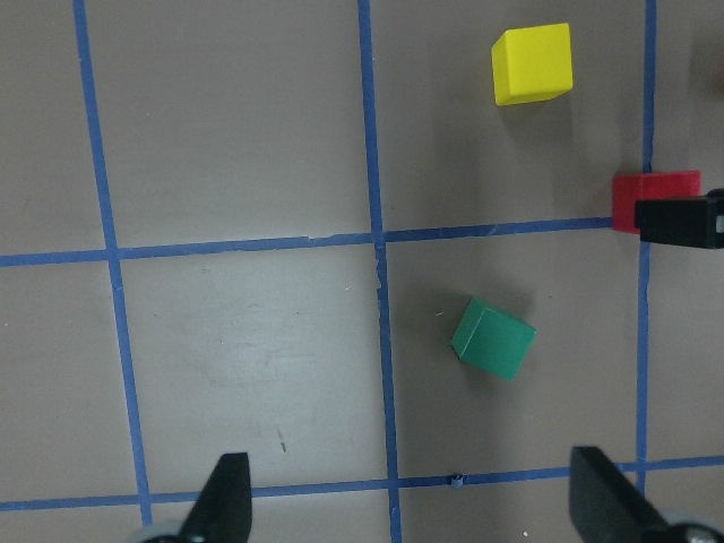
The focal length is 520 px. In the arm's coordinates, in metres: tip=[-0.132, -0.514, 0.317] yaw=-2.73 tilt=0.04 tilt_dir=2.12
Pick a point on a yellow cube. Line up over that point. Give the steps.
Yellow cube: at (532, 57)
Where the gripper would land: (376, 286)
Error right in the image: about 0.121 m
Error up in the image: about 0.186 m
Image right, in the arm's axes = (cos(yaw), sin(yaw)) = (cos(-2.73), sin(-2.73)) = (-0.916, -0.400)
Image up, in the arm's axes = (-sin(yaw), cos(yaw)) = (0.400, -0.916)
Move = error right * image right + error up * image up = 0.121 * (-0.916, -0.400) + 0.186 * (0.400, -0.916) = (-0.036, -0.219) m
Goal = tip + move = (-0.132, -0.514) + (-0.036, -0.219) = (-0.168, -0.733) m
Distance to move = sqrt((-0.036)^2 + (-0.219)^2) = 0.222 m
Lined up before moving (within 0.02 m)? 0.222 >= 0.02, so no
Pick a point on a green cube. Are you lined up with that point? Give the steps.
Green cube: at (491, 339)
Where the gripper would land: (376, 286)
Error right in the image: about 0.093 m
Error up in the image: about -0.039 m
Image right, in the arm's axes = (cos(yaw), sin(yaw)) = (cos(-2.73), sin(-2.73)) = (-0.916, -0.400)
Image up, in the arm's axes = (-sin(yaw), cos(yaw)) = (0.400, -0.916)
Move = error right * image right + error up * image up = 0.093 * (-0.916, -0.400) + (-0.039) * (0.400, -0.916) = (-0.101, -0.001) m
Goal = tip + move = (-0.132, -0.514) + (-0.101, -0.001) = (-0.233, -0.515) m
Distance to move = sqrt((-0.101)^2 + (-0.001)^2) = 0.101 m
Lined up (within 0.02 m)? 0.101 >= 0.02, so no
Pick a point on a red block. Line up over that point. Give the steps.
Red block: at (670, 183)
Where the gripper would land: (376, 286)
Error right in the image: about 0.235 m
Error up in the image: about 0.087 m
Image right, in the arm's axes = (cos(yaw), sin(yaw)) = (cos(-2.73), sin(-2.73)) = (-0.916, -0.400)
Image up, in the arm's axes = (-sin(yaw), cos(yaw)) = (0.400, -0.916)
Move = error right * image right + error up * image up = 0.235 * (-0.916, -0.400) + 0.087 * (0.400, -0.916) = (-0.180, -0.174) m
Goal = tip + move = (-0.132, -0.514) + (-0.180, -0.174) = (-0.312, -0.688) m
Distance to move = sqrt((-0.180)^2 + (-0.174)^2) = 0.250 m
Lined up before moving (within 0.02 m)? 0.250 >= 0.02, so no
